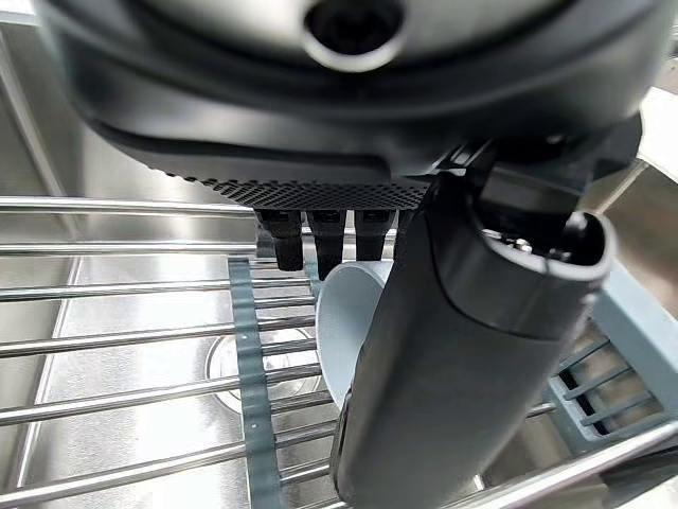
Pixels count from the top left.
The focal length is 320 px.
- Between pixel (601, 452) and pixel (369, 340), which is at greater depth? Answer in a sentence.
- Depth comparison of pixel (601, 452) and pixel (369, 340): the farther is pixel (601, 452).
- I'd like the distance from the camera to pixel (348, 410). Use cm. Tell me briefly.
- The image puts pixel (348, 410) at a depth of 10.0 cm.
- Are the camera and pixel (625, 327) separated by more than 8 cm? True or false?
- true
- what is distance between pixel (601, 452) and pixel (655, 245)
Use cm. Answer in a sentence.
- A string stretched from pixel (601, 452) to pixel (655, 245) would measure 41.5 cm.
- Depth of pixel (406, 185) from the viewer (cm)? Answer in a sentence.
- From where the picture was taken, pixel (406, 185) is about 7.7 cm away.
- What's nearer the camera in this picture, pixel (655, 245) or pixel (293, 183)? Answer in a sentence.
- Of the two, pixel (655, 245) and pixel (293, 183), the one nearest the camera is pixel (293, 183).
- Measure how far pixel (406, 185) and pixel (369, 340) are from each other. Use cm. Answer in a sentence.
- A string stretched from pixel (406, 185) to pixel (369, 340) would measure 3.9 cm.
